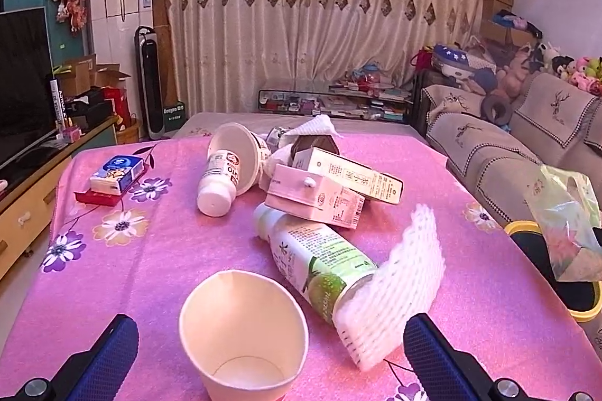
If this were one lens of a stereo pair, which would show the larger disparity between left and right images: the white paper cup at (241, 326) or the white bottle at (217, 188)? the white paper cup
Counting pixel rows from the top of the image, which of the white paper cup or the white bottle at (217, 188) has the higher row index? the white paper cup
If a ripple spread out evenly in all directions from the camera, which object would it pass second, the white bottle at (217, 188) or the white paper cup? the white bottle
